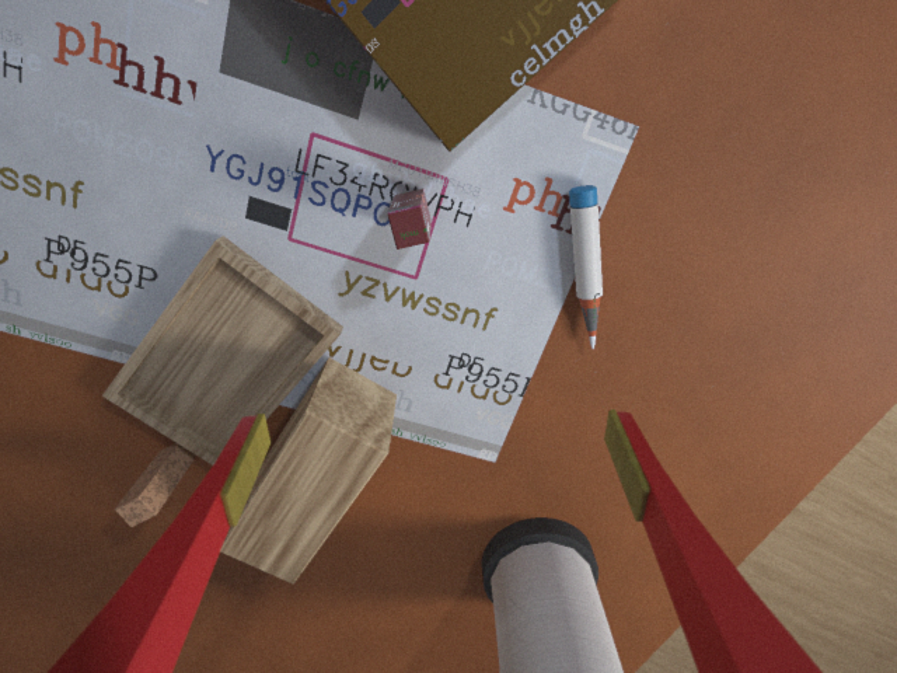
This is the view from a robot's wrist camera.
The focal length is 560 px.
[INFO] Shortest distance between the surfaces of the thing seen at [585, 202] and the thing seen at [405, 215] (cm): 8.3
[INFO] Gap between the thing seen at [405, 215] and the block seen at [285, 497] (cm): 10.2
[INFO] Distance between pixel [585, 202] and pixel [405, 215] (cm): 10.9
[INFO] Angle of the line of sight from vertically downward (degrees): 23
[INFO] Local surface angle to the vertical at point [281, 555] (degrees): 90
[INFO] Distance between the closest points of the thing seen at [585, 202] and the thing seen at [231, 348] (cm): 15.2
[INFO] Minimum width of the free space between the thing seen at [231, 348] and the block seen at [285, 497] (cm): 0.6
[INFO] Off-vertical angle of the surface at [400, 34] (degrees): 90
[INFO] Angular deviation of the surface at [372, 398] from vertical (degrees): 0
